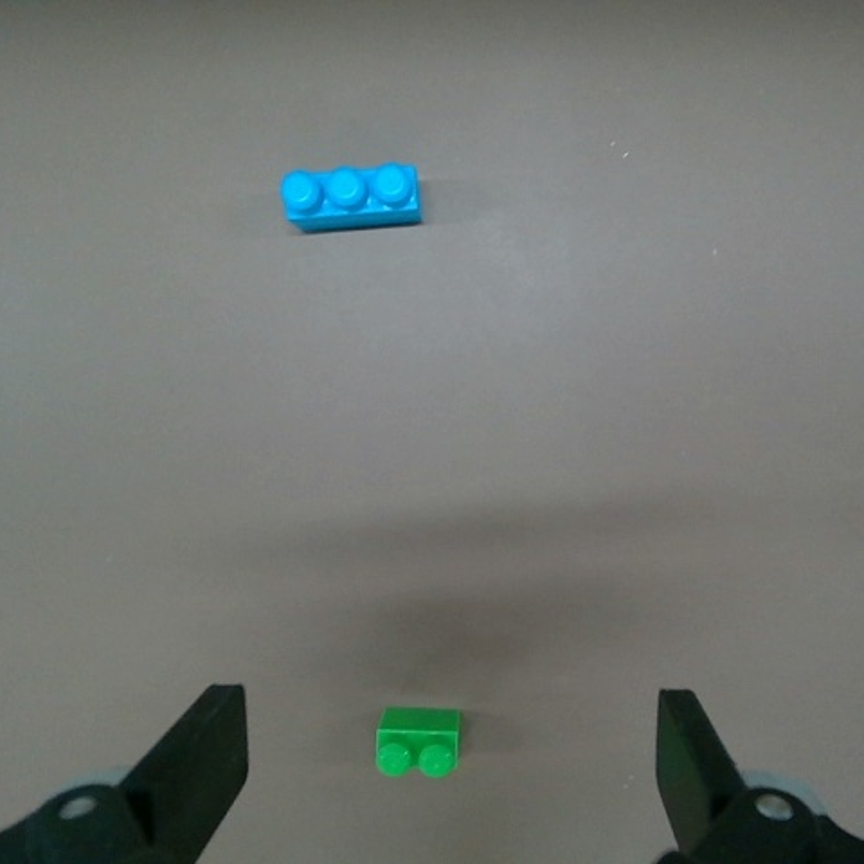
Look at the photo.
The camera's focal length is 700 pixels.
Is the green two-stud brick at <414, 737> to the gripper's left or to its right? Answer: Left
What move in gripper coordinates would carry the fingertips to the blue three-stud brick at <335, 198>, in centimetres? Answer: Left by 10.4 cm, up by 20.2 cm, forward by 34.1 cm
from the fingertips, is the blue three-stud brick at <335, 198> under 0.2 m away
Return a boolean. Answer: False
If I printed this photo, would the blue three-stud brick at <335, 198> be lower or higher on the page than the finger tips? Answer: Higher
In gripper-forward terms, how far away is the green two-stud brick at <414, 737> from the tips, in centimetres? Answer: 36.3 cm
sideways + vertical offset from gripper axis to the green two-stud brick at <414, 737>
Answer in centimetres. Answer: Left by 5.6 cm, down by 20.3 cm
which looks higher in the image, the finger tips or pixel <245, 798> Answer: The finger tips
